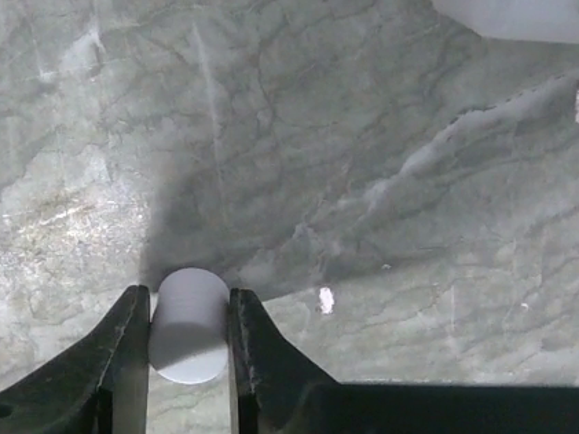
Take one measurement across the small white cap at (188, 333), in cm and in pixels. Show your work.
Physical size ≈ 2.8 cm
Edge pixels: (187, 383), (190, 268)
Size in the image = √((190 - 187)² + (383 - 268)²) = 115 px
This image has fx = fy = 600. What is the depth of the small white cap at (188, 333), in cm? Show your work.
Distance from the camera = focal length × physical size / size in the image = 600 × 2.8 / 115 = 14.6 cm
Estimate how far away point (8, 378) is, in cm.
17.6
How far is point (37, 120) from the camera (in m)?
0.135
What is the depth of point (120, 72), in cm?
12.9
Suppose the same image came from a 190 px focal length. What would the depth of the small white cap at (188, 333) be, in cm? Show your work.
Distance from the camera = focal length × physical size / size in the image = 190 × 2.8 / 115 = 4.6 cm
